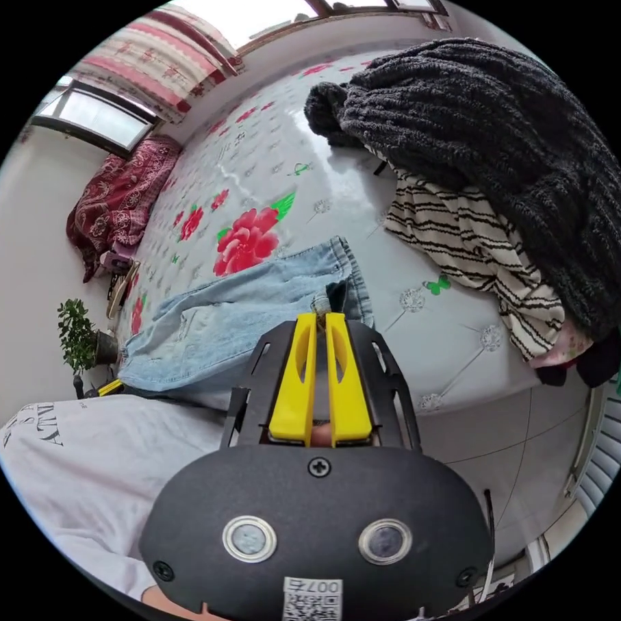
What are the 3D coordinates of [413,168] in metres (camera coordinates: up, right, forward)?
(0.174, 0.124, 0.178)

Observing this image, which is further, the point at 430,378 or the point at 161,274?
the point at 161,274

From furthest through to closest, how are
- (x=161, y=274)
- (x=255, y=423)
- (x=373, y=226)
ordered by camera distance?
(x=161, y=274)
(x=373, y=226)
(x=255, y=423)

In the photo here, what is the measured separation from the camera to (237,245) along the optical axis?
39.6 centimetres

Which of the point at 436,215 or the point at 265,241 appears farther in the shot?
the point at 265,241

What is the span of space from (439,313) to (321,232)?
21.6 centimetres

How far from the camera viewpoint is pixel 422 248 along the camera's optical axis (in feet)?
0.732

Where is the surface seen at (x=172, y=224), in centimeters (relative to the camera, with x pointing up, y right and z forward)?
(37.9, -60.2, 66.7)

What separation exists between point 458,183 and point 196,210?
73.7 centimetres

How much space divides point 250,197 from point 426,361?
0.498 meters

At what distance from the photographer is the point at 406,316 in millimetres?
223

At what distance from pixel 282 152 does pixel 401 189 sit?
36.3 centimetres

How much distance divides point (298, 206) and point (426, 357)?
1.092 feet

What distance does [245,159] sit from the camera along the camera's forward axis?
19.61 inches

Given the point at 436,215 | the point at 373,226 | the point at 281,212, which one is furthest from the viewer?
the point at 281,212

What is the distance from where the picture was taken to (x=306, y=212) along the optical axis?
1.072 ft

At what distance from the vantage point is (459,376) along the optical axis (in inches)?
7.16

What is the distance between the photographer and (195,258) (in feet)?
1.585

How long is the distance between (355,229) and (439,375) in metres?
0.236

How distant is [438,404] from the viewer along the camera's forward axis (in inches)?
7.57

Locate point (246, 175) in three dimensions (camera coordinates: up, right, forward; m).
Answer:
(0.392, -0.187, 0.464)

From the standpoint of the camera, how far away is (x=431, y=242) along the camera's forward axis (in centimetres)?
20.2
